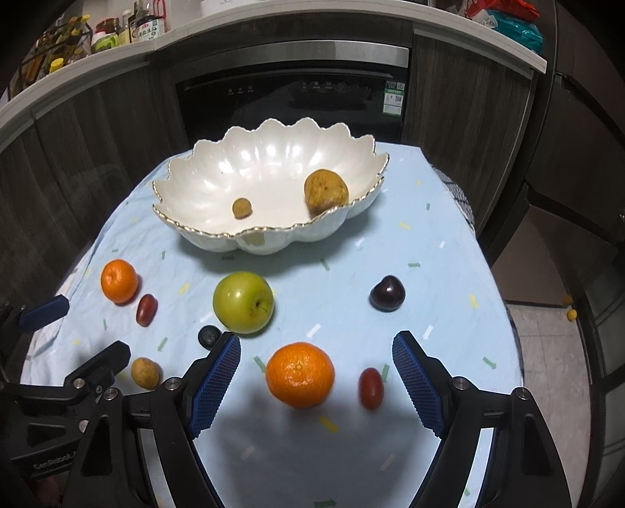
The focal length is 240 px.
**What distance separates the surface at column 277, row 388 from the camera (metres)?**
The depth is 0.135 m.

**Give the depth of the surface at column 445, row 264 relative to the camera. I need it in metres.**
I'd say 0.225 m.

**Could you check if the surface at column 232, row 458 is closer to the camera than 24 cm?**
Yes

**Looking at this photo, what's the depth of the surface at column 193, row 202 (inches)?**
Roughly 11.1 in.

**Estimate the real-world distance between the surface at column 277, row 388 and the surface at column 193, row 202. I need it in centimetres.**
~25.9 cm

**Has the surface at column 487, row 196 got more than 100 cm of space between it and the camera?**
No

